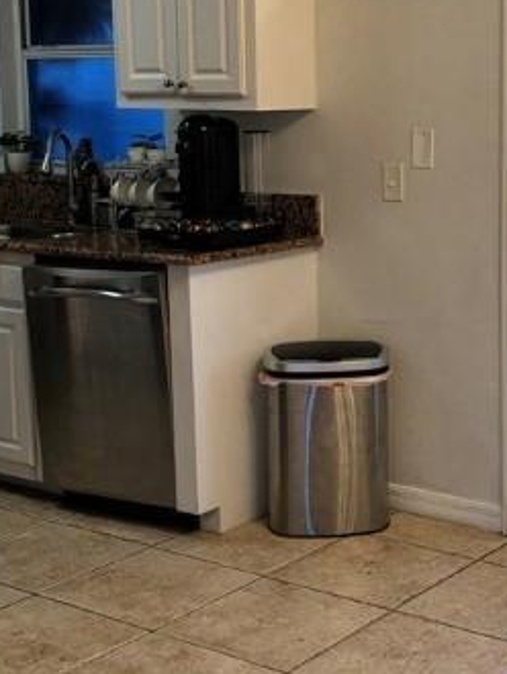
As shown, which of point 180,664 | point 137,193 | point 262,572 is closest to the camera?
point 180,664

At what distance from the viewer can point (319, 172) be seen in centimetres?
430

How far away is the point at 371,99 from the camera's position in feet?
13.4

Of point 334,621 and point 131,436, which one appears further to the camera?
point 131,436

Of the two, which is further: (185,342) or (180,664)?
(185,342)

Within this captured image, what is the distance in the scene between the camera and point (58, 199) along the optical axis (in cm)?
514

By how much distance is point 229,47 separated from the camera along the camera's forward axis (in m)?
4.05

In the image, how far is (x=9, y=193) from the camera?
5309 millimetres

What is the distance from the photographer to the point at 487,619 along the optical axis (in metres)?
3.39

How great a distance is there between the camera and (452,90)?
12.8ft

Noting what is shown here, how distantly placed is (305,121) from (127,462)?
1.28 meters

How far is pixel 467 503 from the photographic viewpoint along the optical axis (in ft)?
13.5

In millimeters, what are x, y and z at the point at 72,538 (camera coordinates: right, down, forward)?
(-575, 643, 4198)

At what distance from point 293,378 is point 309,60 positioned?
1.08m

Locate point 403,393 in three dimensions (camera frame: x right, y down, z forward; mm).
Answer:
(500, 186, 4205)

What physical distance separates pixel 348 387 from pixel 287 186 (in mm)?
810

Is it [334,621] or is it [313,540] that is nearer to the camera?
[334,621]

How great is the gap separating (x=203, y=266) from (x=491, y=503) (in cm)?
119

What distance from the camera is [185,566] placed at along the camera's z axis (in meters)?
3.90

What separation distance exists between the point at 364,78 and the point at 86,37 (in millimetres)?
1470

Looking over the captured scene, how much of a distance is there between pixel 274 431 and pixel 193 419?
26 cm

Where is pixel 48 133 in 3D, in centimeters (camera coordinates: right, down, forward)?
(-85, -85, 533)

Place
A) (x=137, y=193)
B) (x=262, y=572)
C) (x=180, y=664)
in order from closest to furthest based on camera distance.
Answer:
1. (x=180, y=664)
2. (x=262, y=572)
3. (x=137, y=193)
